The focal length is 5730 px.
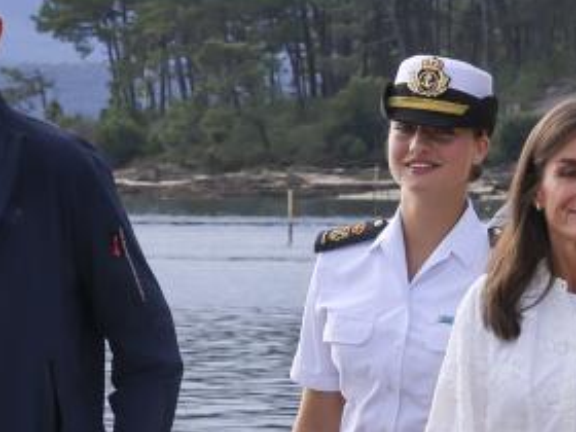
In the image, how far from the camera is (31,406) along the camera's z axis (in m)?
9.42

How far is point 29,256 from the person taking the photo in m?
9.53

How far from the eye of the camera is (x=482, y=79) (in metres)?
10.7

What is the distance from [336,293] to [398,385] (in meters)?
0.38

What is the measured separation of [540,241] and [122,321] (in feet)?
2.44

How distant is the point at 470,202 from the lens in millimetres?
10629

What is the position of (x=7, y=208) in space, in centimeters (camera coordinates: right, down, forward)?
(-47, -1, 953)

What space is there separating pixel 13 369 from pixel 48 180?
0.38 metres

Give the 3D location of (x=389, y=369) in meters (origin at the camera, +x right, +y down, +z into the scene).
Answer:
(0.18, 0.27, 10.25)

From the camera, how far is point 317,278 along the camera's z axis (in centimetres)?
1064

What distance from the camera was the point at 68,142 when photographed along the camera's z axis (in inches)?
385

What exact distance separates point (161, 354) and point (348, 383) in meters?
0.67

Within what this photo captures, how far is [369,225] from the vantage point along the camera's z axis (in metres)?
10.7

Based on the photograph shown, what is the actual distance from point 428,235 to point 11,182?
1200 mm

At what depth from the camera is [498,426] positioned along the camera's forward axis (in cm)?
920

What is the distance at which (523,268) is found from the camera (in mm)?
9371

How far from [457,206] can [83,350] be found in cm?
110

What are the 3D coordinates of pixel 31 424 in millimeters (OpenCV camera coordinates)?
(-421, 343, 9408)
